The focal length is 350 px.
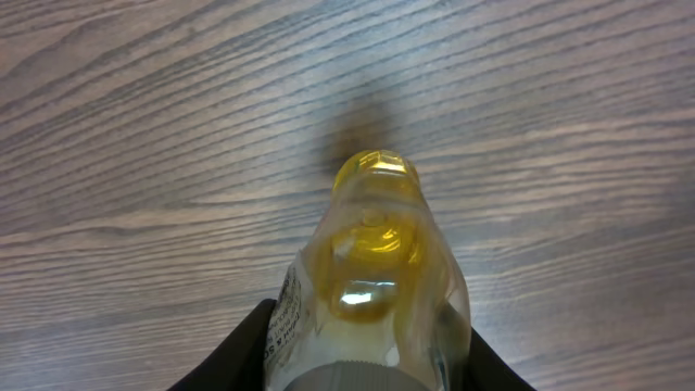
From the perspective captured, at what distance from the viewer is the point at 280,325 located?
0.079m

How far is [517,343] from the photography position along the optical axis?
0.254 m

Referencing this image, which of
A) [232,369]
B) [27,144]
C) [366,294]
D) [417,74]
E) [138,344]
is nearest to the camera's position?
[232,369]

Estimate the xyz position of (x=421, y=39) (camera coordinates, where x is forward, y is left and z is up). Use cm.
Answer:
(20.6, -4.3, 9.2)

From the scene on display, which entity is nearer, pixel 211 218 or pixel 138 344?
pixel 211 218

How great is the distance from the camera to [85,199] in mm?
239

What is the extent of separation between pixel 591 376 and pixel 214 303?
283 millimetres

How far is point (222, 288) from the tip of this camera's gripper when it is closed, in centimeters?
18.4

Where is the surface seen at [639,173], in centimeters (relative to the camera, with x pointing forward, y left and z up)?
(22.0, -18.4, 1.5)

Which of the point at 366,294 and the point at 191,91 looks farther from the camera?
the point at 191,91

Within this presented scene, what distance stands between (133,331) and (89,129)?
151 millimetres

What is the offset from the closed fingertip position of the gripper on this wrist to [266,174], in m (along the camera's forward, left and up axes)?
(0.135, 0.052, 0.048)

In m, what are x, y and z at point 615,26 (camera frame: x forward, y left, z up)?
(0.200, -0.153, 0.097)

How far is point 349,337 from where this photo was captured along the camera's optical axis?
73 mm

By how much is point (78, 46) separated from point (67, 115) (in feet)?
0.146

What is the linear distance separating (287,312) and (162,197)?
0.620 ft

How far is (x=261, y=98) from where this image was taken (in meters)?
0.218

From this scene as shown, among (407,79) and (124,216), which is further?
(124,216)

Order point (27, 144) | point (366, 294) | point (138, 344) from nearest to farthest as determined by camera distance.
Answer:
point (366, 294) < point (27, 144) < point (138, 344)

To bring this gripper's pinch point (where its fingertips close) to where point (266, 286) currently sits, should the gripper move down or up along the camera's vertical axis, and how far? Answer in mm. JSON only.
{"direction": "down", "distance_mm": 30}

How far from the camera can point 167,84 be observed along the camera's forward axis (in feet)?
0.715

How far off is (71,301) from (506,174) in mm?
323

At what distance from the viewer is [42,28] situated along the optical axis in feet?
0.697

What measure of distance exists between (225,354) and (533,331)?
25.2 centimetres

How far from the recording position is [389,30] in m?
0.206

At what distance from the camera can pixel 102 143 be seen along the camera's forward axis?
229 mm

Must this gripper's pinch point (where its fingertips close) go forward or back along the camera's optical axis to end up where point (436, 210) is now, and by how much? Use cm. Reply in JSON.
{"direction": "forward", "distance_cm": 13.6}
